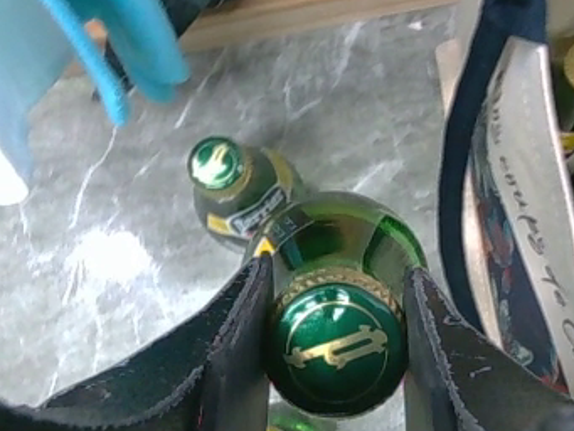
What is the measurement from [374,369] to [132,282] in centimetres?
42.6

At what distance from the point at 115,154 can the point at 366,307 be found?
1.364 feet

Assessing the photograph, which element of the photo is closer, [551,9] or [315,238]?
[315,238]

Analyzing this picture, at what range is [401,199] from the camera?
48.3 cm

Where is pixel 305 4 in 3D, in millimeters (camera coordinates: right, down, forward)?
(14, -148, 461)

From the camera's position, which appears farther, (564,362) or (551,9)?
(551,9)

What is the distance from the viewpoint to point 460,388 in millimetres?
79

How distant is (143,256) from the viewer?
19.48 inches

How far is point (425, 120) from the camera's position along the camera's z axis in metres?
0.488

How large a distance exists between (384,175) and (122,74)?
0.202 m

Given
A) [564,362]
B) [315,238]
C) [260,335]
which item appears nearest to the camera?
[260,335]

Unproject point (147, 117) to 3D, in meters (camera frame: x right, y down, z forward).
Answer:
(-0.102, -0.074, 0.506)

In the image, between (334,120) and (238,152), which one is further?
(334,120)

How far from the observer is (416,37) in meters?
0.496

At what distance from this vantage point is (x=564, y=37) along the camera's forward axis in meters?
0.411

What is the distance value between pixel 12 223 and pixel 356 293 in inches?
17.25

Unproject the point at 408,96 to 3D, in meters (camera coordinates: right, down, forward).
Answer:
(0.092, -0.090, 0.491)

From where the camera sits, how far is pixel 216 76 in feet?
1.657

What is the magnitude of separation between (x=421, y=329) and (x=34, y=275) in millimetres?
441

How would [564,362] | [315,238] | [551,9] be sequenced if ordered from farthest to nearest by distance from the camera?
[551,9] → [564,362] → [315,238]

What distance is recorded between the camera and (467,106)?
0.290 m

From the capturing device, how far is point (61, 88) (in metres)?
0.515

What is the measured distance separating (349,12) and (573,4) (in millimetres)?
167
